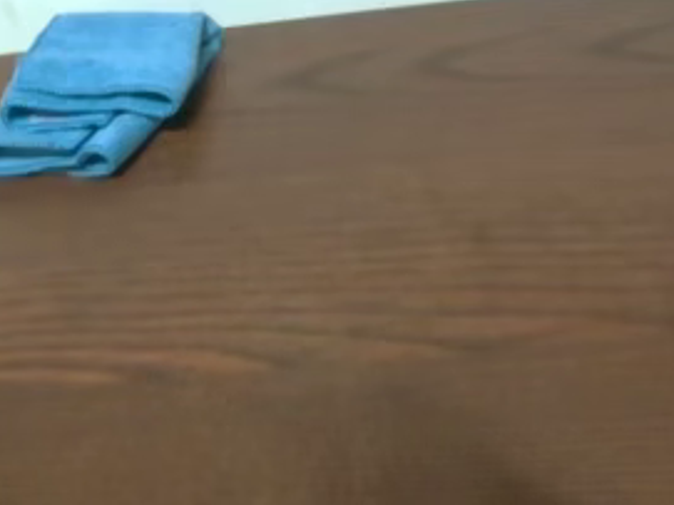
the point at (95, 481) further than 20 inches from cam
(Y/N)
N
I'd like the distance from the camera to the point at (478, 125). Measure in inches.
18
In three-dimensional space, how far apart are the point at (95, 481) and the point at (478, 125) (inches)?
11
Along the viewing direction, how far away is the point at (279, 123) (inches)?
19
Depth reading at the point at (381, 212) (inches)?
16
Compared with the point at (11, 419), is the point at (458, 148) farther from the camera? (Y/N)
Y
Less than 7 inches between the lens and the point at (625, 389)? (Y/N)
N
